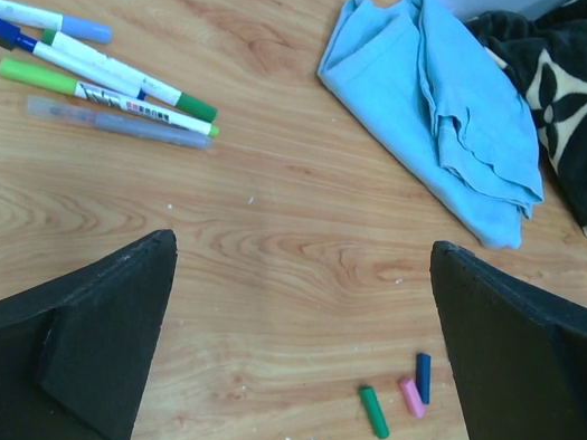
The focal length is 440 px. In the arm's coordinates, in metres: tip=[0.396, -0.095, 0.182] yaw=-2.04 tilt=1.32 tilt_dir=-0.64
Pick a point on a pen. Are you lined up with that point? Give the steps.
Pen: at (168, 94)
Where the gripper would land, going straight down: (156, 300)
Offset right in the picture ≈ -0.018 m (measured in the arm's xy plane; from this camera angle, the point appears right of the landing spot)
Offset up in the picture ≈ 0.142 m
Picture right, in the arm's axes = (cos(yaw), sin(yaw)) = (cos(-2.04), sin(-2.04)) = (-0.452, -0.892)
Picture up, in the arm's axes = (-sin(yaw), cos(yaw)) = (0.892, -0.452)
Move = offset right · picture right + offset up · picture up = -0.018 · (-0.452, -0.892) + 0.142 · (0.892, -0.452) = (0.135, -0.048) m
New position = tip + move = (0.396, -0.095) + (0.135, -0.048) = (0.531, -0.143) m
Length of the move = √(0.135² + (-0.048)²) = 0.143 m
Lined up (within 0.02 m)? 0.143 ≥ 0.02, so no
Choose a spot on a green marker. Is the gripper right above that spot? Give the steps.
Green marker: at (17, 69)
Where the gripper would land, going straight down: (156, 300)
Offset right in the picture ≈ -0.108 m
Offset up in the picture ≈ 0.123 m
Picture right, in the arm's axes = (cos(yaw), sin(yaw)) = (cos(-2.04), sin(-2.04)) = (-0.452, -0.892)
Picture up, in the arm's axes = (-sin(yaw), cos(yaw)) = (0.892, -0.452)
Move = offset right · picture right + offset up · picture up = -0.108 · (-0.452, -0.892) + 0.123 · (0.892, -0.452) = (0.159, 0.041) m
New position = tip + move = (0.396, -0.095) + (0.159, 0.041) = (0.555, -0.054) m
Length of the move = √(0.159² + 0.041²) = 0.164 m
Lined up (within 0.02 m)? 0.164 ≥ 0.02, so no
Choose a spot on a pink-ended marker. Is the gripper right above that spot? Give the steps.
Pink-ended marker: at (406, 384)
Where the gripper would land, going straight down: (156, 300)
Offset right in the picture ≈ 0.217 m
Offset up in the picture ≈ -0.049 m
Picture right, in the arm's axes = (cos(yaw), sin(yaw)) = (cos(-2.04), sin(-2.04)) = (-0.452, -0.892)
Picture up, in the arm's axes = (-sin(yaw), cos(yaw)) = (0.892, -0.452)
Move = offset right · picture right + offset up · picture up = 0.217 · (-0.452, -0.892) + (-0.049) · (0.892, -0.452) = (-0.142, -0.171) m
New position = tip + move = (0.396, -0.095) + (-0.142, -0.171) = (0.254, -0.266) m
Length of the move = √((-0.142)² + (-0.171)²) = 0.222 m
Lined up (within 0.02 m)? 0.222 ≥ 0.02, so no
